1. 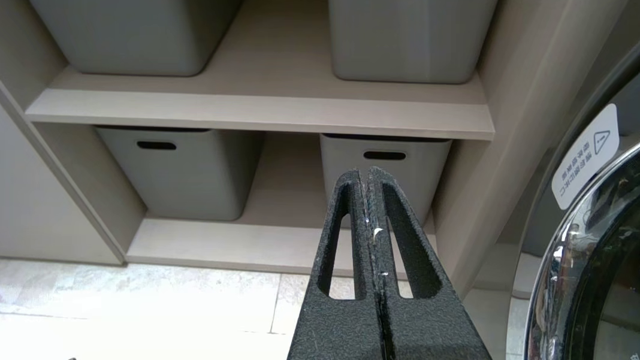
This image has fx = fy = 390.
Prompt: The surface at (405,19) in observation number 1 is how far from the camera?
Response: About 56.1 cm

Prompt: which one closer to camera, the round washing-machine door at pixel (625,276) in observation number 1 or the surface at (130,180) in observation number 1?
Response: The round washing-machine door at pixel (625,276) in observation number 1

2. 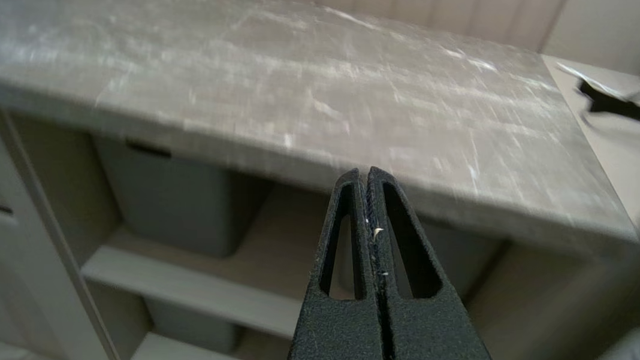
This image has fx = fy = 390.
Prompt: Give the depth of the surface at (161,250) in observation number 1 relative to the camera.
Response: About 91.1 cm

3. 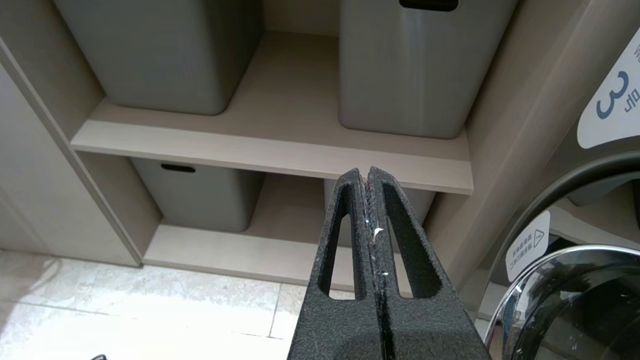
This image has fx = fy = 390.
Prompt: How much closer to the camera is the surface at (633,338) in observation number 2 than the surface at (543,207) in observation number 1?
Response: 9.8 cm

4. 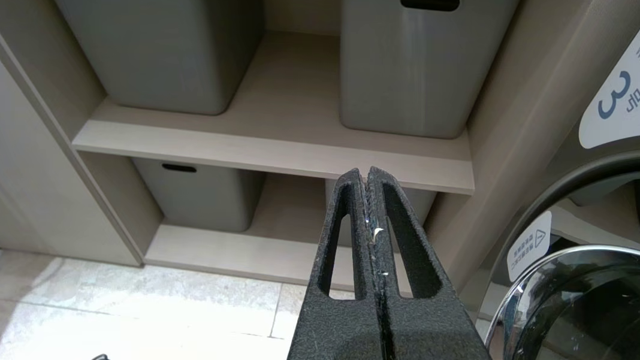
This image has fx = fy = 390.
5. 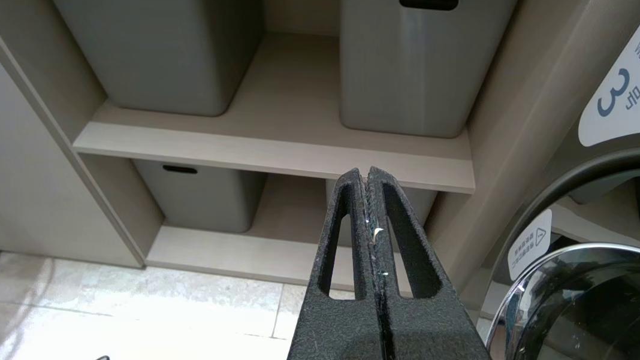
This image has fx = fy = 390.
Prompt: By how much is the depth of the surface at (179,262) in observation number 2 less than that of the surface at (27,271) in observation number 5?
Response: 24.5 cm

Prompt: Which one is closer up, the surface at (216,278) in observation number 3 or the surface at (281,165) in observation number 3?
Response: The surface at (281,165) in observation number 3

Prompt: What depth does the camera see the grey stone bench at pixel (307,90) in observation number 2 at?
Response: About 47.5 cm

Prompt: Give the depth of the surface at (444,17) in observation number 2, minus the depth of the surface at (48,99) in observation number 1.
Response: 11.0 cm

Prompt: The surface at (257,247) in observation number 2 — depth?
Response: About 81.8 cm

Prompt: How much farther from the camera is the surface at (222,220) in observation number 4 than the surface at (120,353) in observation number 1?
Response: 24.1 cm

